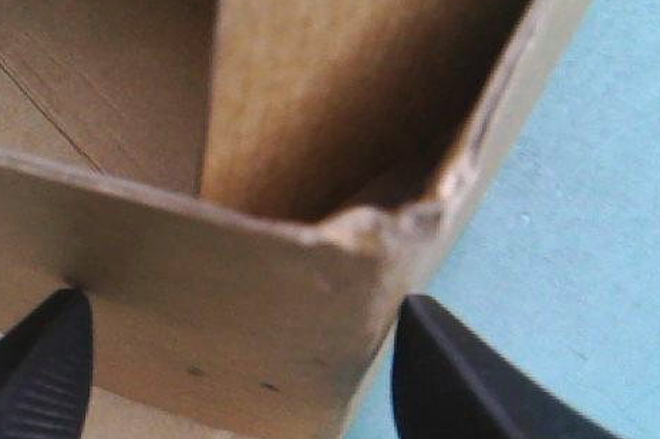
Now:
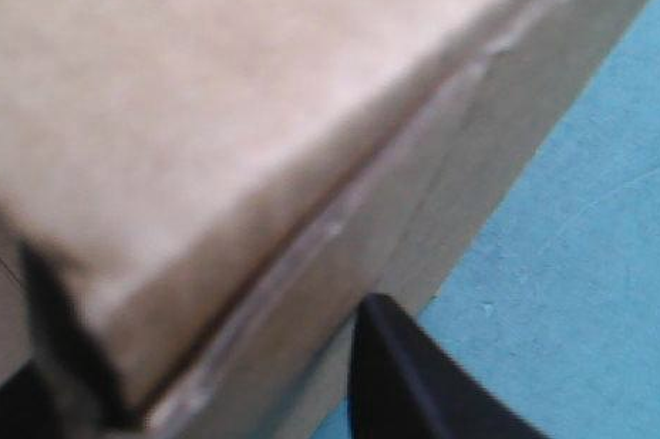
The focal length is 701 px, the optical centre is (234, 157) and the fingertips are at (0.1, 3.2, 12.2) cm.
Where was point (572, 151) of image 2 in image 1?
[608, 81]
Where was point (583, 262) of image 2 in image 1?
[616, 182]
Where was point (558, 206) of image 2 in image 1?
[594, 131]
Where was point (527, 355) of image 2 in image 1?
[560, 261]
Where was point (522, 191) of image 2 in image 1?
[560, 116]
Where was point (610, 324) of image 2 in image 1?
[638, 237]
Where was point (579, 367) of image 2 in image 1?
[608, 273]
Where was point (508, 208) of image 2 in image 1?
[547, 131]
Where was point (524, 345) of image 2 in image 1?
[557, 252]
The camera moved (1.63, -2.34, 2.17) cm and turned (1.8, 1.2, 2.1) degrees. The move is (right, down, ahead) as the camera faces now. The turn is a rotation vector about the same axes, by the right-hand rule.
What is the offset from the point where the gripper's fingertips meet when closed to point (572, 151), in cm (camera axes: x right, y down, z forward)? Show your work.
Match in image 1: (608, 81)
Lens distortion: small
Corrected for the turn = (608, 81) rotated by (-1.8, -1.2, -2.1) degrees = (586, 91)
Shift in y = 91 - 151 = -60 px
Pixels from centre = 91 - 157 = -66 px
Depth = (focal length * move down - pixels from centre * move ahead) / shift = (701 * (-2.34) - (-66) * 2.17) / (-60) = (-1640.34 - (-143.22)) / (-60) = -1497.12 / (-60) = 25.0 cm
Right of the camera: about 11.9 cm
Down from the camera: about -0.2 cm
From the fingertips = (right, down, depth) - fingertips = (11.9, -0.2, 25.0) - (0.1, 3.2, 12.2) = (11.8, -3.4, 12.8) cm
Would the fingertips close on that exact spot? no
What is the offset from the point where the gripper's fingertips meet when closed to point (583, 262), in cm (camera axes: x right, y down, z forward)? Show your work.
Match in image 1: (616, 182)
Lens distortion: small
Corrected for the turn = (616, 182) rotated by (-1.8, -1.2, -2.1) degrees = (599, 190)
Shift in y = 190 - 262 = -72 px
Pixels from centre = 190 - 157 = 33 px
Depth = (focal length * move down - pixels from centre * move ahead) / shift = (701 * (-2.34) - 33 * 2.17) / (-72) = (-1640.34 - 71.61) / (-72) = -1711.95 / (-72) = 23.8 cm
Right of the camera: about 11.7 cm
Down from the camera: about 3.5 cm
From the fingertips = (right, down, depth) - fingertips = (11.7, 3.5, 23.8) - (0.1, 3.2, 12.2) = (11.6, 0.3, 11.6) cm
Would the fingertips close on that exact spot? no
